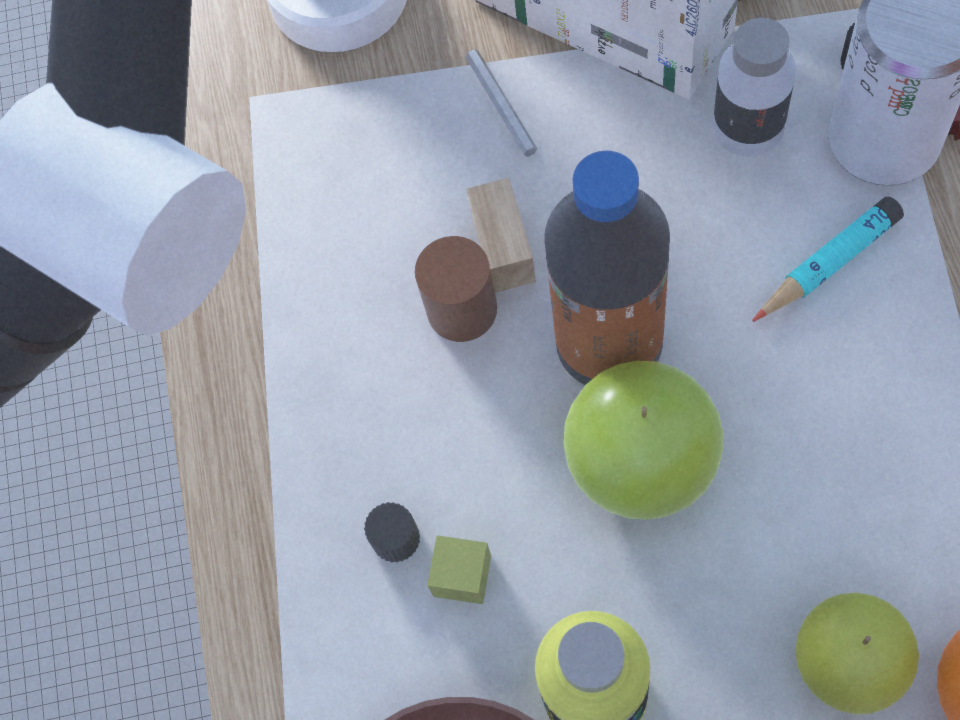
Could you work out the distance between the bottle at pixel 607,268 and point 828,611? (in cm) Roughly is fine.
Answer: approx. 20 centimetres
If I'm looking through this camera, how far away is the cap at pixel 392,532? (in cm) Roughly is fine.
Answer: approx. 78 centimetres
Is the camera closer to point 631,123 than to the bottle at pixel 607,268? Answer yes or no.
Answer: no
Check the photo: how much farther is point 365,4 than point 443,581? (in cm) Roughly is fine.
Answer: approx. 13 centimetres
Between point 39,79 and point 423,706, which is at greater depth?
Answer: point 39,79
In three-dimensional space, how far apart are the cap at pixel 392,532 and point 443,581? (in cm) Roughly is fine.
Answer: approx. 4 centimetres
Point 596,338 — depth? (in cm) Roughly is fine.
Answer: approx. 75 centimetres
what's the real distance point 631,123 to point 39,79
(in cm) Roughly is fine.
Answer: approx. 111 centimetres
